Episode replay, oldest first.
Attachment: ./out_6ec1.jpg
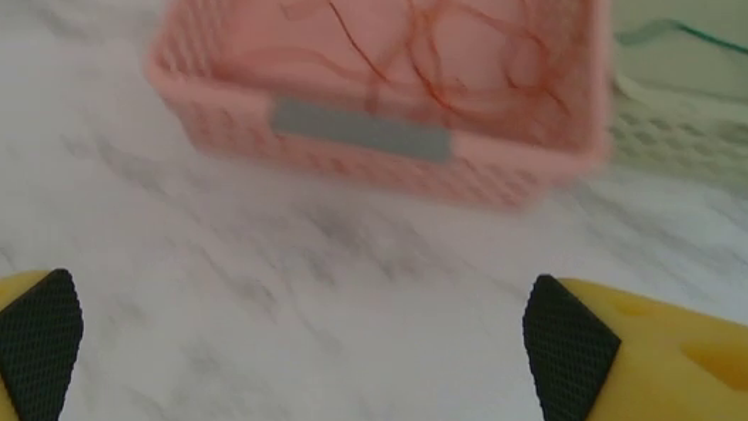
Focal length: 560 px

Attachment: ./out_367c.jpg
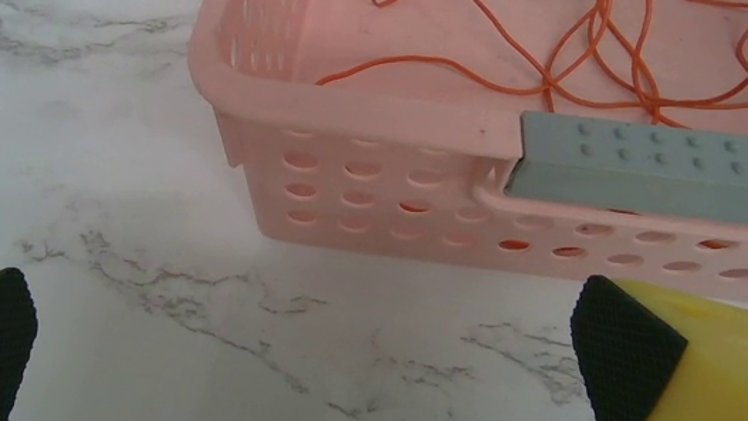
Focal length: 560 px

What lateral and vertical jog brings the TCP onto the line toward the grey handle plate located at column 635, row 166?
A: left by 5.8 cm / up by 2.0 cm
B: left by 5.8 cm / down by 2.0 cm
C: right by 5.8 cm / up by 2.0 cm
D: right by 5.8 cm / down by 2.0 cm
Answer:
C
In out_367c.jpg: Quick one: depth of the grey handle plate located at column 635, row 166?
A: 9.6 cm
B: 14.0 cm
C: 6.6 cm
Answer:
A
